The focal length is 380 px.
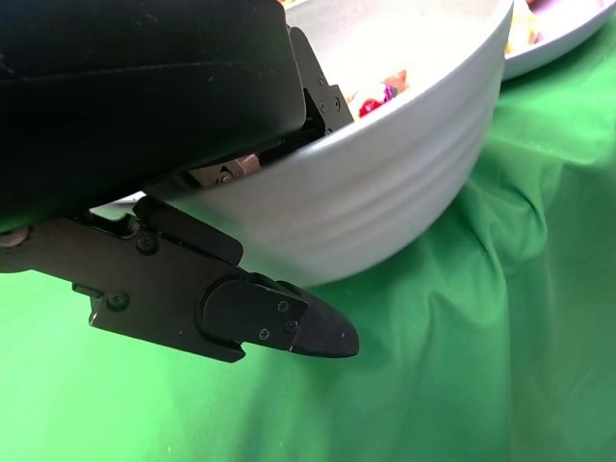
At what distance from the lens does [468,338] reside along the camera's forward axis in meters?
0.157

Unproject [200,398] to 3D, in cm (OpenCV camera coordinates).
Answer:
(-5.2, 7.7, 17.1)

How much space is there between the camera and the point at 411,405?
0.148 m

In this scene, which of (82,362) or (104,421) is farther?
(82,362)

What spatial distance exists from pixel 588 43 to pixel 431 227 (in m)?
0.187

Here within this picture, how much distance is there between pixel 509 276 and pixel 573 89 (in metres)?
0.138

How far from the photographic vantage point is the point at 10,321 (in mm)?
277

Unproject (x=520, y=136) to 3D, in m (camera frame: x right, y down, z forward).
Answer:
(0.117, -0.054, 0.213)

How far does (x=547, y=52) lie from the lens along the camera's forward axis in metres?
0.231

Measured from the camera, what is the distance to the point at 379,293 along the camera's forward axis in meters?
0.175

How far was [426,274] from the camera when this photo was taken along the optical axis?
0.564 feet

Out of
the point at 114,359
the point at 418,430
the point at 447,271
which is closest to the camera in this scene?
the point at 418,430

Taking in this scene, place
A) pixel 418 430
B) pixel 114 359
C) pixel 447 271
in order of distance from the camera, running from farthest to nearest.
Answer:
pixel 114 359, pixel 447 271, pixel 418 430

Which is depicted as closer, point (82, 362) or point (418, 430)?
point (418, 430)

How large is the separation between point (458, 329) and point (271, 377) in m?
0.083

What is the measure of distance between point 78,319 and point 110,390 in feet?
0.254

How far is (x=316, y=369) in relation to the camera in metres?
0.160

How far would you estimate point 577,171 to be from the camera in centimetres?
18.2

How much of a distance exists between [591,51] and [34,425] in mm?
399

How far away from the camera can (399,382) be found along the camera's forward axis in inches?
5.88

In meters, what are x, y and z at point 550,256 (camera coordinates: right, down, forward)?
(0.112, 0.012, 0.178)

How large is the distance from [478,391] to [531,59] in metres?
0.205
